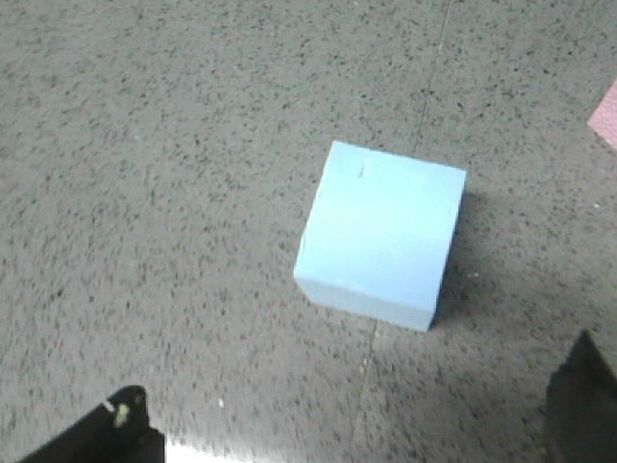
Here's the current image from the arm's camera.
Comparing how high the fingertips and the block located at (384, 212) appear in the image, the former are lower.
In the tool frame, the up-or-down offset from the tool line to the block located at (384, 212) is 9 millimeters up.
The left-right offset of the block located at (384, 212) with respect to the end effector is 15 millimeters to the right.
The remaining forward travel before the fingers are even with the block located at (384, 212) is 132 millimeters.
